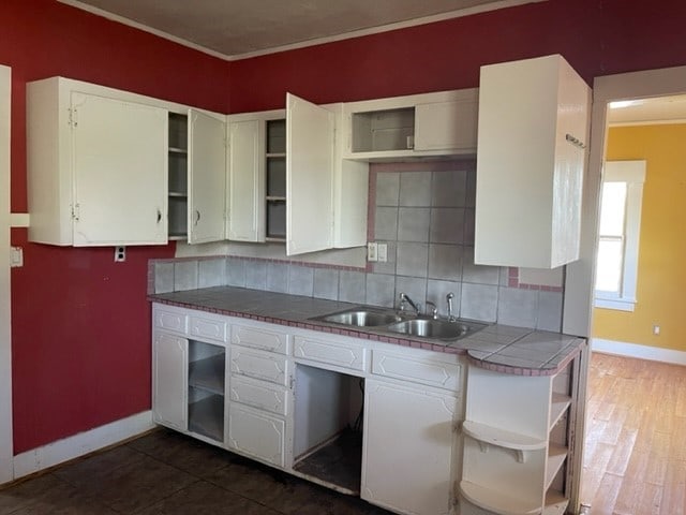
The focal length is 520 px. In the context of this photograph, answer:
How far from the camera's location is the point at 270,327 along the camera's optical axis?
2762 millimetres

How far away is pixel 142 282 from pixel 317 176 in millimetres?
1356

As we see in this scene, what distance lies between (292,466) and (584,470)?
173cm

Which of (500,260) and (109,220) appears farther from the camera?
(109,220)

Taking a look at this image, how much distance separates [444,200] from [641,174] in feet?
12.4

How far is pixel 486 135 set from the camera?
7.21ft

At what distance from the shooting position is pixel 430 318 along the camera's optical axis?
288 cm

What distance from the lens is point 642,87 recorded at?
2326mm

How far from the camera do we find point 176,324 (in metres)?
3.19

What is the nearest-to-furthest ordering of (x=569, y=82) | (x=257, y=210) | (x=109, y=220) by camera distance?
(x=569, y=82) < (x=109, y=220) < (x=257, y=210)

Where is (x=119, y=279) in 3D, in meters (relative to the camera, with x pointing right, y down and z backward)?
(-1.36, 0.13, -3.13)

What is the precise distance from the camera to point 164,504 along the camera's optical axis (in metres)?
2.54

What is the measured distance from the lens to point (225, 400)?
2.96 m

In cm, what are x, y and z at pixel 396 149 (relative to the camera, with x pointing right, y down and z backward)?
(31, -63, -301)

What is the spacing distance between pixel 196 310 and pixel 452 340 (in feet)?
5.12

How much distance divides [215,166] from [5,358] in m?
1.57

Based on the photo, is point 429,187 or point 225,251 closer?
point 429,187

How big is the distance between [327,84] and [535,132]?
1620 millimetres

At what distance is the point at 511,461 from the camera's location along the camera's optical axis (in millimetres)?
2078

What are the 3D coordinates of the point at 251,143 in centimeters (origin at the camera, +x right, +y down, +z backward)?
(-58, -73, -329)

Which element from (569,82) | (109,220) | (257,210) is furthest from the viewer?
(257,210)

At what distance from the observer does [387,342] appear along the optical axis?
2381 mm

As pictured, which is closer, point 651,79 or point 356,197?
point 651,79
